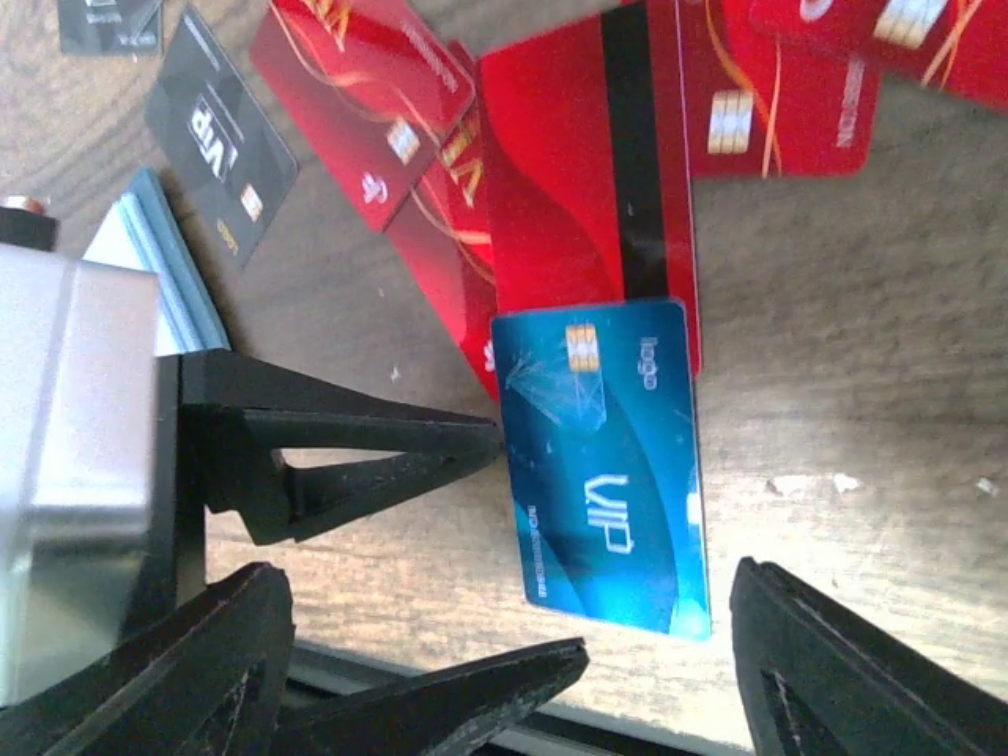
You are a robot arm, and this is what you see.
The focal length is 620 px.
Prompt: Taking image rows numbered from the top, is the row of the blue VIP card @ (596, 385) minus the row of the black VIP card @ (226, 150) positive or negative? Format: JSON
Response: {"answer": "positive"}

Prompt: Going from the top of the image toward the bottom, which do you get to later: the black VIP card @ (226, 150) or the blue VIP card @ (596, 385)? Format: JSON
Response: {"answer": "the blue VIP card"}

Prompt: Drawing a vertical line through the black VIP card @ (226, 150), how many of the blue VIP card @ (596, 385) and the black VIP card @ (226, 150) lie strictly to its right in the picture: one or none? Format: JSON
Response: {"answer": "one"}

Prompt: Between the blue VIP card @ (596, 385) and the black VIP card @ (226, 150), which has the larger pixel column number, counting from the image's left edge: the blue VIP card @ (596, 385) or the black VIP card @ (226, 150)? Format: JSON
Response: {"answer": "the blue VIP card"}

